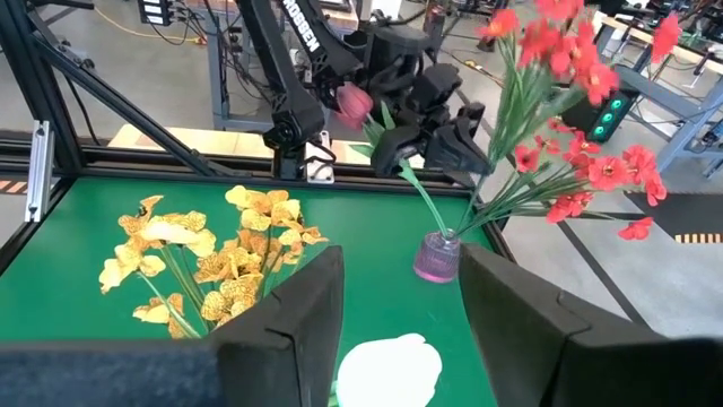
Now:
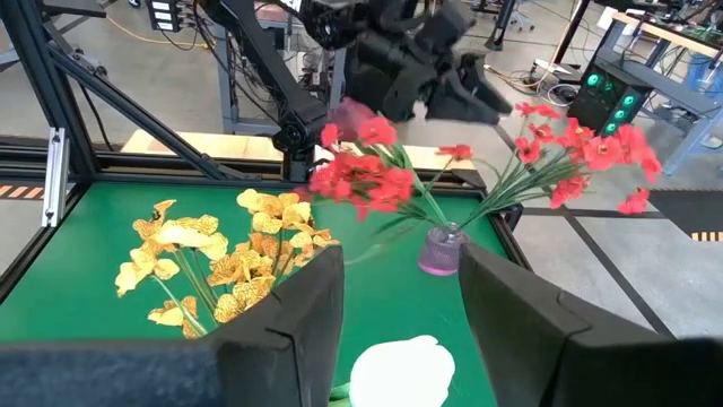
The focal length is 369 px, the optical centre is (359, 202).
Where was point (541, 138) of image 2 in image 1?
moved
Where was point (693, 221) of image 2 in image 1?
[677, 223]
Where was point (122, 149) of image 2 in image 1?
[109, 144]
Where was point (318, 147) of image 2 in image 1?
[309, 145]
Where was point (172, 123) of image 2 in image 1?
[161, 118]
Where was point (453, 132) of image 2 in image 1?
hidden
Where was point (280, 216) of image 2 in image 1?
[269, 213]
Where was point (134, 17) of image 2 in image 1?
[124, 10]
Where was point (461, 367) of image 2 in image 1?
[448, 366]
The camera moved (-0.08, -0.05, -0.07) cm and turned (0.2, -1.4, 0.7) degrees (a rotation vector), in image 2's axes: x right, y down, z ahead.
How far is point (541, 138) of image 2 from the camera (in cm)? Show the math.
In image 1: it moved, so can't triangulate
Depth ≈ 42.6 cm
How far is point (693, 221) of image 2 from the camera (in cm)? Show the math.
In image 1: (677, 223)
Lens distortion: small
Corrected for the turn = (677, 223) rotated by (-0.2, 1.4, -0.7) degrees = (693, 221)
Shift in x = 693 − 693 = 0 px, too small to triangulate
Depth ≈ 226.3 cm
